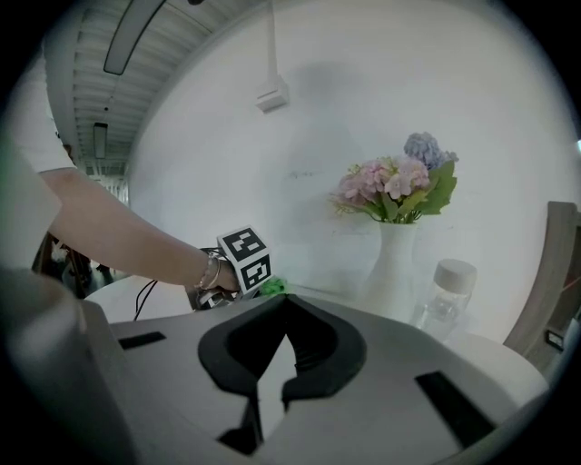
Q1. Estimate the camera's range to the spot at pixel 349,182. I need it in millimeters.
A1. roughly 196 mm

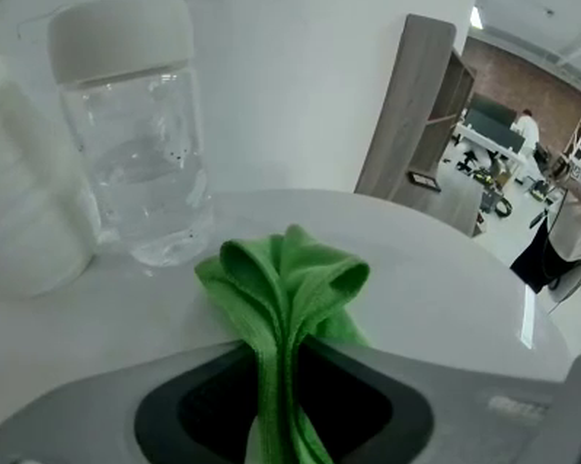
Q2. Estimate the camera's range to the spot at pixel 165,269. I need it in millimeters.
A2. roughly 139 mm

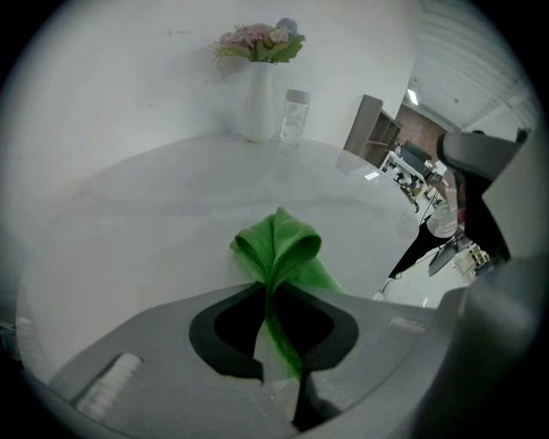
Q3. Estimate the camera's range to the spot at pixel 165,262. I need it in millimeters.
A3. roughly 112 mm

